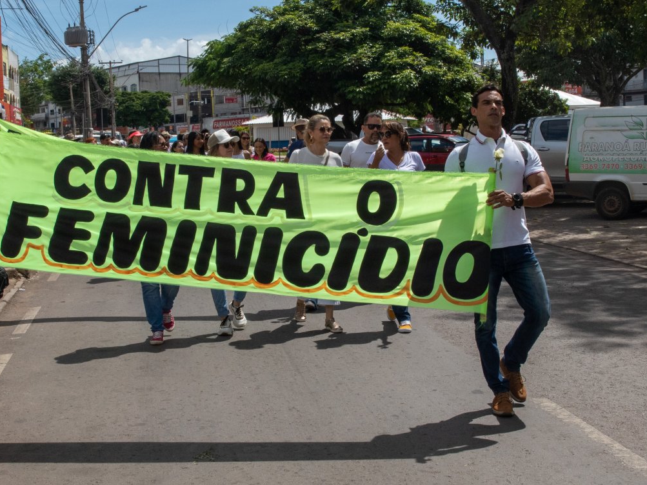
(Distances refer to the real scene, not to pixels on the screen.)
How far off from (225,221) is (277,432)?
138cm

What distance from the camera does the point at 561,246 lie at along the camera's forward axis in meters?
14.4

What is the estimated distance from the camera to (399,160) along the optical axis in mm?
8313

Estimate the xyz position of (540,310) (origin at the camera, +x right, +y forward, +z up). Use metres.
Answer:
(1.24, 5.24, -0.39)

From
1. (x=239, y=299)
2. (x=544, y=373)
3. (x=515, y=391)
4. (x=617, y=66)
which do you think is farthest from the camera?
(x=617, y=66)

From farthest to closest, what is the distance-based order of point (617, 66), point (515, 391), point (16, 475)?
point (617, 66)
point (515, 391)
point (16, 475)

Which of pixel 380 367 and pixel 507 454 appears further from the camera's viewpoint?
pixel 380 367

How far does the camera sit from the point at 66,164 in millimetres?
5625

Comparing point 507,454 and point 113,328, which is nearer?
point 507,454

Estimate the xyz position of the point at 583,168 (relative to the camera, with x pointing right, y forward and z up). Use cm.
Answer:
(491, 1738, 141)

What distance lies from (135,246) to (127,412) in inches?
40.8

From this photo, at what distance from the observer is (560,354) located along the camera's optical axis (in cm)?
713

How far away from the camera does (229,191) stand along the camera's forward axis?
574 cm

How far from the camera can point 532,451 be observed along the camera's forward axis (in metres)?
4.83

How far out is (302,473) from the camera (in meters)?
4.54

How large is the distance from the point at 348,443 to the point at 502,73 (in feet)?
54.6

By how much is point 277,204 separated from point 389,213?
28.0 inches

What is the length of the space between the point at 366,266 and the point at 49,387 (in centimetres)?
242

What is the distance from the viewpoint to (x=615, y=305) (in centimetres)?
925

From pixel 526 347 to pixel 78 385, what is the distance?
121 inches

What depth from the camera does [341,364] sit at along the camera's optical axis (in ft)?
22.4

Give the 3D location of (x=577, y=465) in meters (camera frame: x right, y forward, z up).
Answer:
(1.27, 4.61, -1.12)

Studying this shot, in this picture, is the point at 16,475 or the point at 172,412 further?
the point at 172,412
